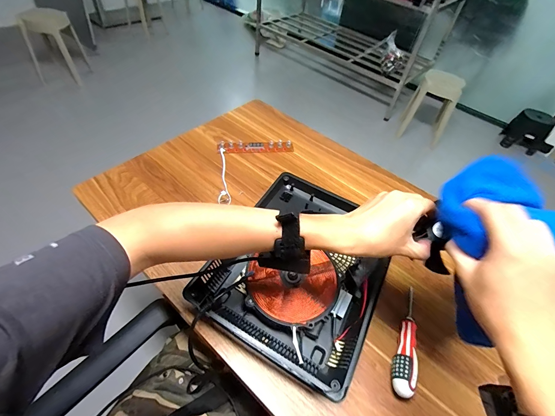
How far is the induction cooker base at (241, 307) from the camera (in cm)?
52.6
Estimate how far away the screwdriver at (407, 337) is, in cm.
46.4
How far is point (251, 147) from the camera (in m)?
0.775
